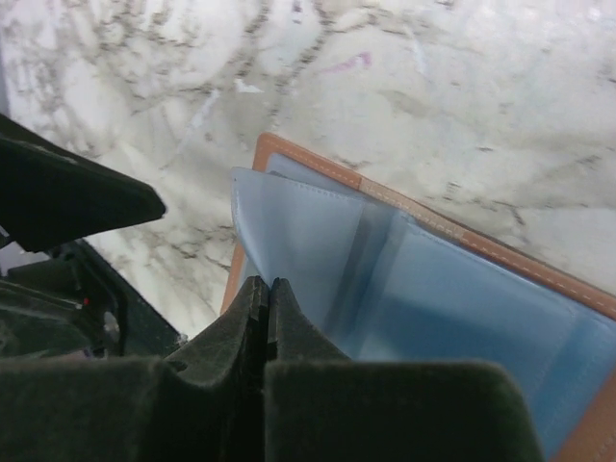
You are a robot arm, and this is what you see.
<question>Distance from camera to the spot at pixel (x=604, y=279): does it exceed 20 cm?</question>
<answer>no</answer>
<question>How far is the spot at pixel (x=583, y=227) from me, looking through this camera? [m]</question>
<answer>0.111 m</answer>
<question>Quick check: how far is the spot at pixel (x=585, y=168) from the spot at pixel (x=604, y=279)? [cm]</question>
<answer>2.9 cm</answer>
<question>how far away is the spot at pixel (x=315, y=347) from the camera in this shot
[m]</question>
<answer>0.083 m</answer>
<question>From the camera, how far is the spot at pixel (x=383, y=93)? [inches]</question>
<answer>5.6 in</answer>
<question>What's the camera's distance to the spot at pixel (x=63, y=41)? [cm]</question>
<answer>34.1 cm</answer>
